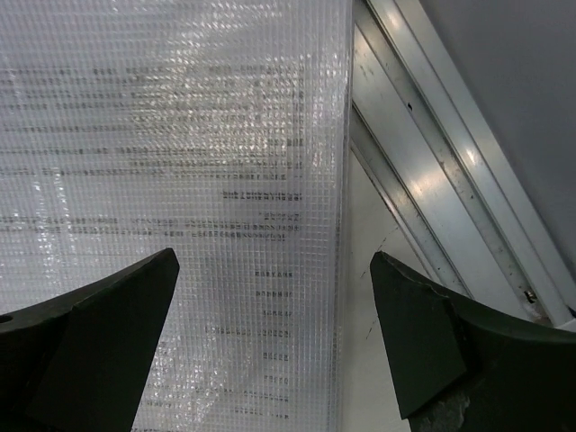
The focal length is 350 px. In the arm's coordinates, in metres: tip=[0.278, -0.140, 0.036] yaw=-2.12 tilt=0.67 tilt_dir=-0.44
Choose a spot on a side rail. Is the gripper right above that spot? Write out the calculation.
Side rail: pixel (432, 180)
Where the gripper would land: (279, 243)
Gap right in the image ≈ 0.072 m
Gap up in the image ≈ 0.032 m
Image right, in the arm's axes = (cos(yaw), sin(yaw)) = (cos(-2.12), sin(-2.12)) = (-0.522, -0.853)
Image up, in the arm's axes = (-sin(yaw), cos(yaw)) = (0.853, -0.522)
Move = gap right × image right + gap up × image up = 0.072 × (-0.522, -0.853) + 0.032 × (0.853, -0.522) = (-0.010, -0.078) m
Target = tip + move = (0.278, -0.140) + (-0.010, -0.078) = (0.268, -0.218) m
Distance to move = √((-0.010)² + (-0.078)²) = 0.079 m
Lined up (within 0.02 m)? 0.079 ≥ 0.02, so no
